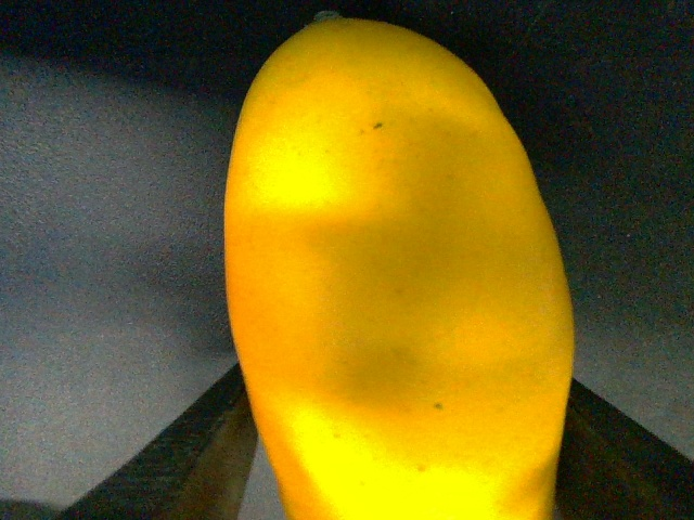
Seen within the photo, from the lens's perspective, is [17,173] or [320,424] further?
[17,173]

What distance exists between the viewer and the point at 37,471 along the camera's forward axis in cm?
11.2

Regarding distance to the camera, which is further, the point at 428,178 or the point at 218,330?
the point at 218,330

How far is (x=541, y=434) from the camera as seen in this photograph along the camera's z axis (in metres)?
0.067

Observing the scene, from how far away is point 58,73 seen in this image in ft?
0.284

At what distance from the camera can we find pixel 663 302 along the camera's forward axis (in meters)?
0.118

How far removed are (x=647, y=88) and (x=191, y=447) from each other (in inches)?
4.88

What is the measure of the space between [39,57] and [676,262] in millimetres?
158

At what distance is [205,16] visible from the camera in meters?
0.087

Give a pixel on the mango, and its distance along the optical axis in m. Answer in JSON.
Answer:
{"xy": [401, 281], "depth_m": 0.061}

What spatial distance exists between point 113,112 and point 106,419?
76mm

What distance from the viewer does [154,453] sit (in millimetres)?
66

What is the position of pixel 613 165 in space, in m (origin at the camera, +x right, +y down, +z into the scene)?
(0.066, -0.025, 0.106)

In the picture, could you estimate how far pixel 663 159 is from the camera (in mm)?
107

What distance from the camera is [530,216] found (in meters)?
0.066

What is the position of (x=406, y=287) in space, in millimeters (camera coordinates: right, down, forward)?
(8, 3, 61)

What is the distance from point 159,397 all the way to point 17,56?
8.1 centimetres
